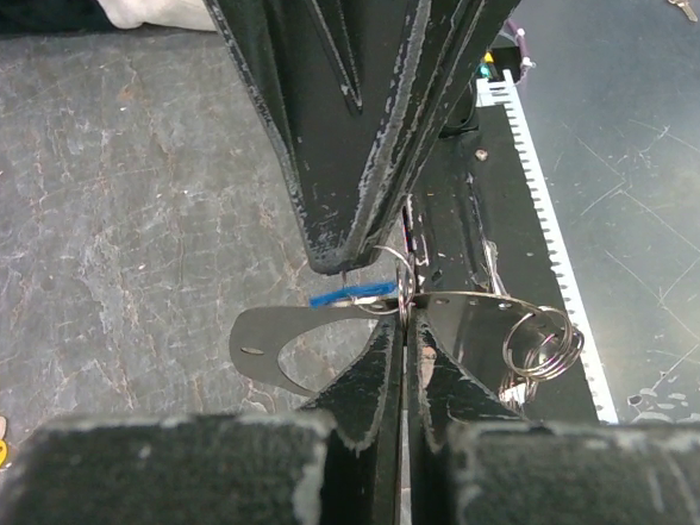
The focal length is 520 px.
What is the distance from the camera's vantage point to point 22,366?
0.42 metres

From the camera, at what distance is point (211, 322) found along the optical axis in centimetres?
42.3

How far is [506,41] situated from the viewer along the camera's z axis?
53.8cm

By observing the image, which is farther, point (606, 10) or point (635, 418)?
point (606, 10)

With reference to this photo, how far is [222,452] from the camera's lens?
34 millimetres

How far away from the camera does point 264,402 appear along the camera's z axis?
0.39 m

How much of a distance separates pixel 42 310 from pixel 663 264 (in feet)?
1.67

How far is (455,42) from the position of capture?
0.324 ft

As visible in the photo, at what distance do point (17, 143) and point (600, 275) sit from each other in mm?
557

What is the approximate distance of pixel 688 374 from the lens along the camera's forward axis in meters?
0.36

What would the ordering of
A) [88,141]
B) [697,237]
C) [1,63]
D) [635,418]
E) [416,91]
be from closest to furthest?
1. [416,91]
2. [635,418]
3. [697,237]
4. [88,141]
5. [1,63]

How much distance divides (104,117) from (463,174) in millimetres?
362

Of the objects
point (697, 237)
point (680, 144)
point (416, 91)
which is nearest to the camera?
point (416, 91)

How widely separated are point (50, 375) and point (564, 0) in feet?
2.06

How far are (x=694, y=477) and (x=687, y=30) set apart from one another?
2.174 feet

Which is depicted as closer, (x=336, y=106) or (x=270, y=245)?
(x=336, y=106)

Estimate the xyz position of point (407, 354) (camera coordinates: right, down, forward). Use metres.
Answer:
(0.013, 0.020, 0.112)

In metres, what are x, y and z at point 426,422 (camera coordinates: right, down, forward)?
(0.011, 0.023, 0.073)

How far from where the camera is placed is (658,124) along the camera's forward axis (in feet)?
1.53

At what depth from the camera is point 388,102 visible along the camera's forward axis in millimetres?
99

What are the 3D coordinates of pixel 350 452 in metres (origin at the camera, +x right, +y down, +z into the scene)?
(0.000, 0.015, 0.041)

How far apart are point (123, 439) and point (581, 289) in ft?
1.36

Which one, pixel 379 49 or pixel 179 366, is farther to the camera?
pixel 179 366
